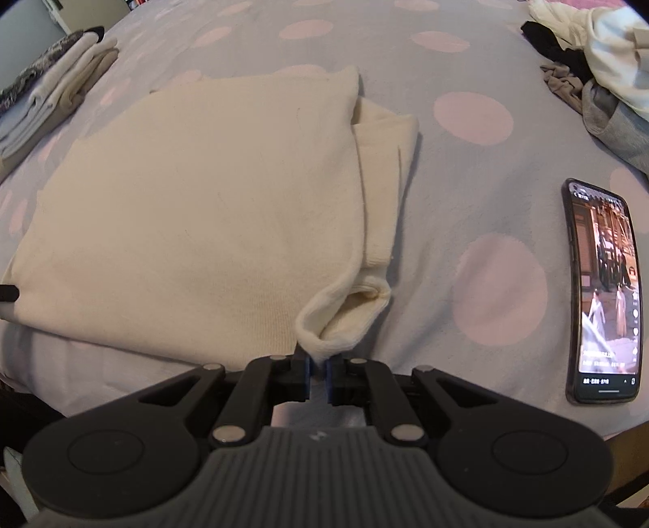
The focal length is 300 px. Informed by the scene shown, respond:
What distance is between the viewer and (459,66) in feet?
0.767

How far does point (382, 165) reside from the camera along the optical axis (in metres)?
0.169

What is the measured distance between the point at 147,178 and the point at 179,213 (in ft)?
0.218

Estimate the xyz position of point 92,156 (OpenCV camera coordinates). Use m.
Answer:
(-0.277, -0.142, 0.269)

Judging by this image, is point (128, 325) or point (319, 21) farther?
point (319, 21)

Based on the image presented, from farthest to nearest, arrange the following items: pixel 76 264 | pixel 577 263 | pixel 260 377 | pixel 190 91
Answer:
pixel 190 91 → pixel 76 264 → pixel 577 263 → pixel 260 377

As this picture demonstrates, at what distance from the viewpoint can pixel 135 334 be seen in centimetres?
17.7

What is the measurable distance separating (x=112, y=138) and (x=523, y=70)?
480mm

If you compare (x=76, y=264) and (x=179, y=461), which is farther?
(x=76, y=264)

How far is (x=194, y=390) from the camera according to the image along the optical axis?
0.240ft

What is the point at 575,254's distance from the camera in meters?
0.150

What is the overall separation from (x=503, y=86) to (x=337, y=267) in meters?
0.258

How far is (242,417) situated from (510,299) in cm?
16.1

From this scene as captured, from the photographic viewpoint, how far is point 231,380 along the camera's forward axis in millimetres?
87

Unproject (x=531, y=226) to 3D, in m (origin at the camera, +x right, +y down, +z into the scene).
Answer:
(0.141, -0.032, 0.166)

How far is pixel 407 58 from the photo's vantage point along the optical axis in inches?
9.77

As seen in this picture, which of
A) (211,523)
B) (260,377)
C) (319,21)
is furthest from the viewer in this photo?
(319,21)

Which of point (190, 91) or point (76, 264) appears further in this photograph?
point (190, 91)

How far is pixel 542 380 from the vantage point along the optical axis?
13.4 cm

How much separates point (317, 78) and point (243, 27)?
0.268 meters

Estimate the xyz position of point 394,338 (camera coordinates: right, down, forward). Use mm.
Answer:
(40, 35, 159)

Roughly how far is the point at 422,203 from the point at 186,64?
39.4 centimetres

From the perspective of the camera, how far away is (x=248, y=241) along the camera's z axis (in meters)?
0.167
